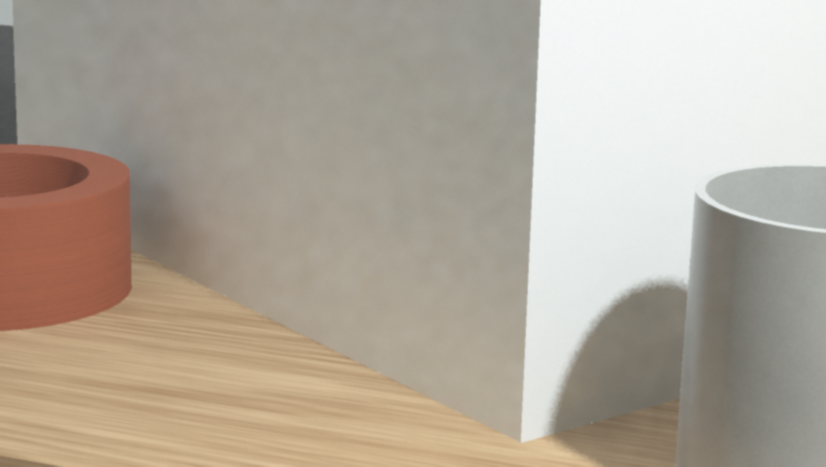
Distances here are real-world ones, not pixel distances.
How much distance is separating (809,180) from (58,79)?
389 millimetres

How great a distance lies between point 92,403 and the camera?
591 mm

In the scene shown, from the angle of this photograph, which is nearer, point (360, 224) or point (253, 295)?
point (360, 224)

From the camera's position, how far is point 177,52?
0.71m

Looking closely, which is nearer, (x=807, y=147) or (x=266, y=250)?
(x=807, y=147)

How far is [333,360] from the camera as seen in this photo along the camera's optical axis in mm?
638

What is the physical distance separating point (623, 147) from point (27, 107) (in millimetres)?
372

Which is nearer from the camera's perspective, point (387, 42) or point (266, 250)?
point (387, 42)

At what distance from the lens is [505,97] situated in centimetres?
54.8

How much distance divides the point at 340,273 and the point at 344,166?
4.1 centimetres

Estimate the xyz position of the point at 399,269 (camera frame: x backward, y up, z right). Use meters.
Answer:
(-0.608, -0.013, -0.005)

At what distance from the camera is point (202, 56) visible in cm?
69.6

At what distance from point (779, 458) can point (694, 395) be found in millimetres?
34

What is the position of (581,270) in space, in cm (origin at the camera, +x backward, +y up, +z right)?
(-56.5, -1.2, 5.4)

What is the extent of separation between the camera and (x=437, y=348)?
1.956 ft

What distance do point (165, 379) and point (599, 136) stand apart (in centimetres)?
17.8

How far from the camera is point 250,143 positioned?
0.68 metres

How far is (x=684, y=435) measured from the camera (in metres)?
0.52

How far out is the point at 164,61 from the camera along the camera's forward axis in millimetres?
721

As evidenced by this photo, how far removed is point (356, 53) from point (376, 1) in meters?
0.02

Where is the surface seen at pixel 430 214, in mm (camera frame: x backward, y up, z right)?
(-589, 6, 6)
